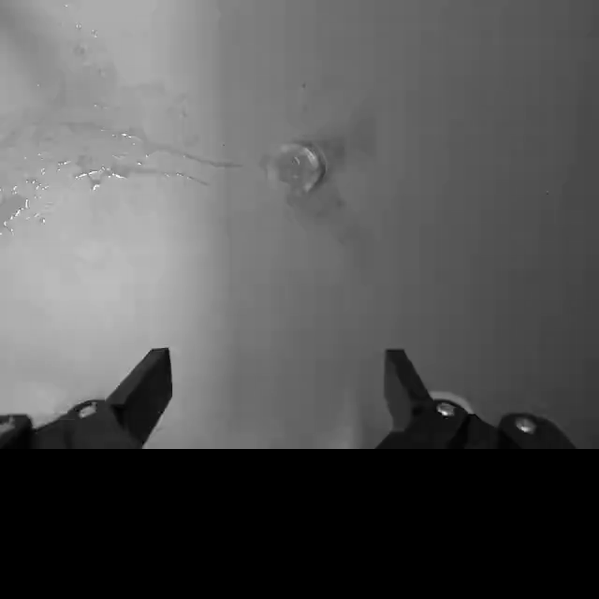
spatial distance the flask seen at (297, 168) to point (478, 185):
29.9 cm.
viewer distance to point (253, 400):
66.1 cm.
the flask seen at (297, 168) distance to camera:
60.1 cm.
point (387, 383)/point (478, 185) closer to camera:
Point (387, 383).
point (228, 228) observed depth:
62.1 cm.
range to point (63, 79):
60.2 cm.
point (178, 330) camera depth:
65.0 cm.
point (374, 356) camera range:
63.8 cm.
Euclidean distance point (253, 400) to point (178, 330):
18.8 cm.
